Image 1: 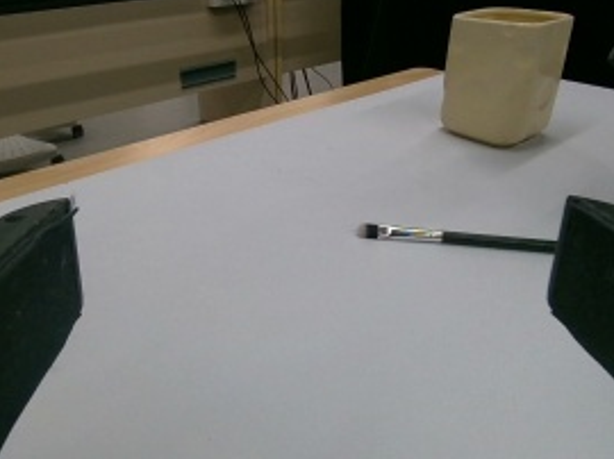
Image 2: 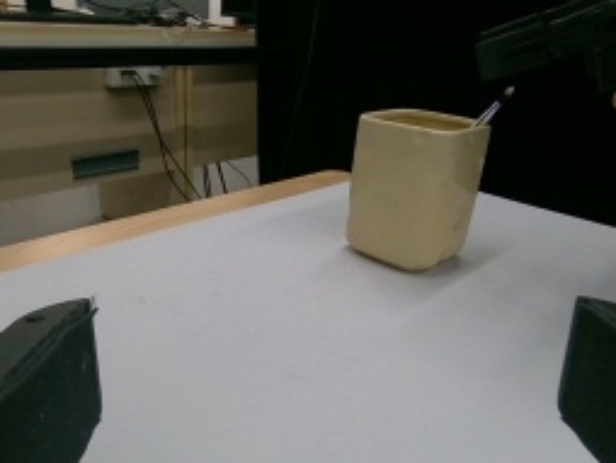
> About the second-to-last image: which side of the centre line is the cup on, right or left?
right
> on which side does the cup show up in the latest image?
right
